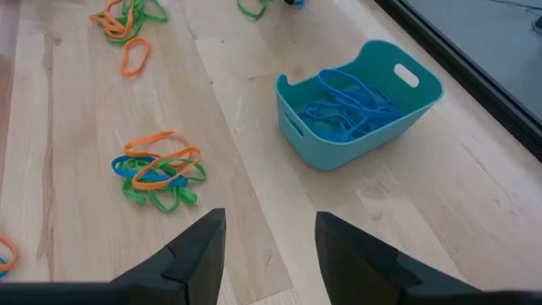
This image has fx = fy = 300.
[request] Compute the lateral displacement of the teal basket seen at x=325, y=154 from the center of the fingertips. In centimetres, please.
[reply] 6.1 cm to the right
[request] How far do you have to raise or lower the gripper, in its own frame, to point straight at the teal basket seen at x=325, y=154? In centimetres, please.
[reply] 2.7 cm down
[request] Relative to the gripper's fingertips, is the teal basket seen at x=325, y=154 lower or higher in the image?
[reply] higher
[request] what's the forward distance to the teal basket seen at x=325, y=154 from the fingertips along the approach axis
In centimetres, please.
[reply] 16.5 cm
